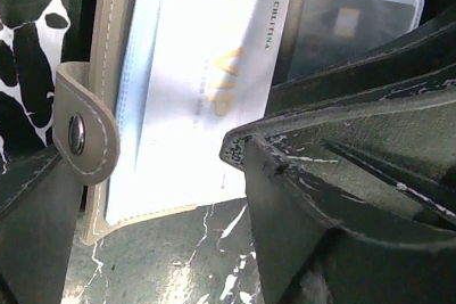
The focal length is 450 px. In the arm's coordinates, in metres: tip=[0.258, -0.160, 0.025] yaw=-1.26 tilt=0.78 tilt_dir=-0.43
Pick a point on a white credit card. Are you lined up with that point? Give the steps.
White credit card: at (218, 26)
Going straight down, the gripper lands at: (150, 137)
Gap right in the image ≈ 0.026 m
Gap up in the image ≈ 0.037 m
Image right, in the arm's axes = (cos(yaw), sin(yaw)) = (cos(-1.26), sin(-1.26)) = (0.306, -0.952)
Image up, in the arm's axes = (-sin(yaw), cos(yaw)) = (0.952, 0.306)
Move = gap right · image right + gap up · image up = 0.026 · (0.306, -0.952) + 0.037 · (0.952, 0.306) = (0.043, -0.013) m
New position = tip + move = (0.258, -0.160) + (0.043, -0.013) = (0.301, -0.173) m
Length of the move = √(0.043² + (-0.013)²) = 0.045 m
Lined up (within 0.02 m)? 0.045 ≥ 0.02, so no
